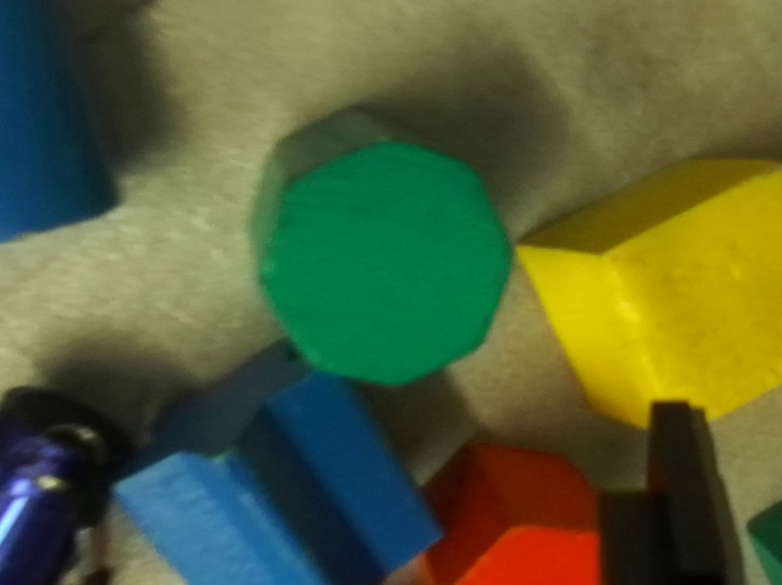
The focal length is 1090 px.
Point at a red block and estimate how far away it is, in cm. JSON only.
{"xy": [510, 563], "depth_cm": 18.9}
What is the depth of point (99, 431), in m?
0.184
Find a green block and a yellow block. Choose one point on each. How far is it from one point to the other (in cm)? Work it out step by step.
Green block: pixel (381, 237), depth: about 16.3 cm
Yellow block: pixel (681, 279), depth: about 19.3 cm
Offset in the image plane: about 4.8 cm
Depth offset = 19.3 - 16.3 = 3.0 cm
Total distance = sqrt(offset in the image plane^2 + depth offset^2) = sqrt(4.8^2 + 3.0^2) = 5.7 cm
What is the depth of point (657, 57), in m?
0.207
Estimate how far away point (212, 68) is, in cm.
18.6
